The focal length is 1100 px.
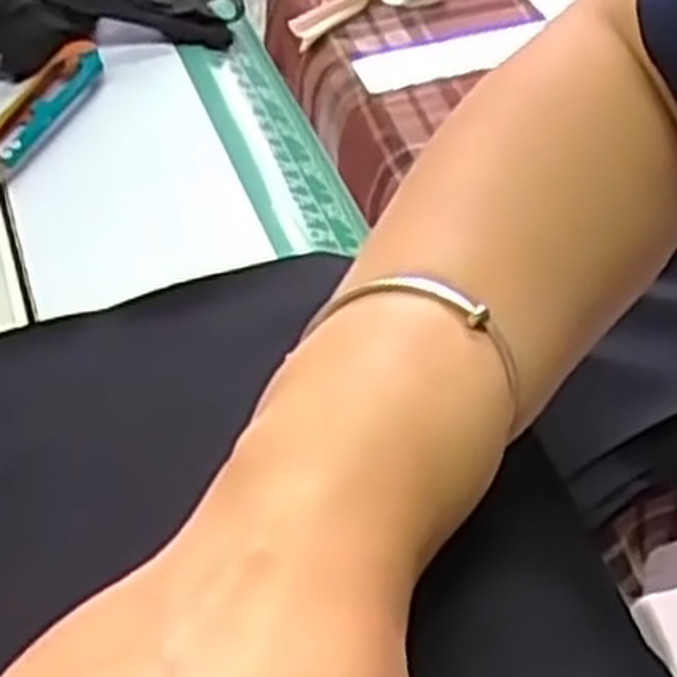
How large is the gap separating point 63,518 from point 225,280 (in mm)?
91

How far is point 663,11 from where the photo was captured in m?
0.31

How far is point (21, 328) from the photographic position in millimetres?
333

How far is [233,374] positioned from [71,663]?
0.395 feet

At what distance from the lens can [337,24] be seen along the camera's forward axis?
94.0 cm

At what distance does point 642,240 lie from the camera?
311 millimetres

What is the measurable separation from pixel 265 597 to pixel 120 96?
26.1 cm

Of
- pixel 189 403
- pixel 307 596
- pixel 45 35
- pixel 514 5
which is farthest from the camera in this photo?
pixel 514 5

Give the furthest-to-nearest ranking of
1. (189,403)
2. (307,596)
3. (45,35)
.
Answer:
(45,35), (189,403), (307,596)

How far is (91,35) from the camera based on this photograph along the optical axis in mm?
430

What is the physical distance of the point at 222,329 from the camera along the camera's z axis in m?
0.33

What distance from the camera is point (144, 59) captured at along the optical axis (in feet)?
1.42

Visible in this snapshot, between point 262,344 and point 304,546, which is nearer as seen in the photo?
point 304,546

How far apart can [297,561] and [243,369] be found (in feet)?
0.34

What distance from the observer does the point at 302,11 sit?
0.95m

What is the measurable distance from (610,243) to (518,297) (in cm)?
4.1

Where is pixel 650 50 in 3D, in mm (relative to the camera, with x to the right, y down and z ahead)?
(90, -83, 313)

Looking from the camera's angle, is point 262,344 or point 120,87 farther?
point 120,87

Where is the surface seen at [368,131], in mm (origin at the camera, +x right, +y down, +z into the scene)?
(24, -164, 872)

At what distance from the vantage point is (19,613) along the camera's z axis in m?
0.27

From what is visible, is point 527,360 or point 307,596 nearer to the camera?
point 307,596

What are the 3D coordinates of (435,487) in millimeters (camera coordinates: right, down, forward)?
(22, 34, 247)
